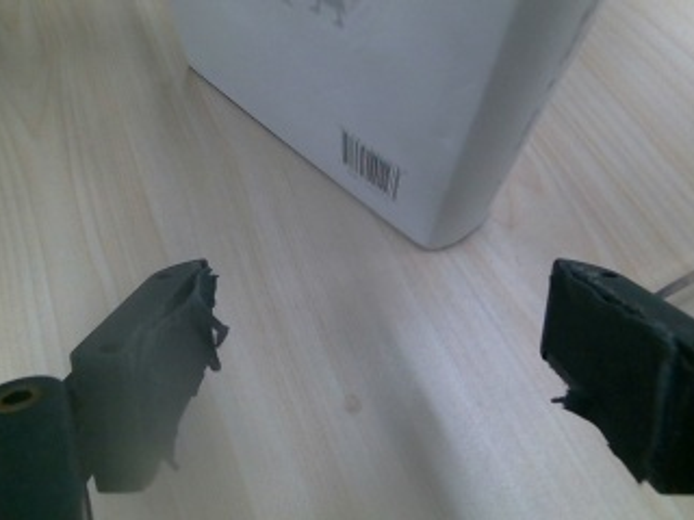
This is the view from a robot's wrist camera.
[request] Depth ordering question: pixel (202, 109) in front of pixel (348, 63) relative to the camera? Format: JSON
[reply] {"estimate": false}
[request] What is the depth value of pixel (450, 22)? (Unit: centimetres) Format: JSON
[reply] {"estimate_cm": 10.7}
[request] Pixel (174, 126) vs pixel (543, 53): is the first one nearer the camera? Format: JSON
[reply] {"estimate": false}
[request] How far is pixel (519, 187) from me, looking through this camera? (Unit: centimetres) Format: JSON
[reply] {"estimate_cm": 20.0}
[request] Guess how far pixel (365, 458) is from the lens. (Unit: centimetres) Format: JSON
[reply] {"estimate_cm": 15.5}
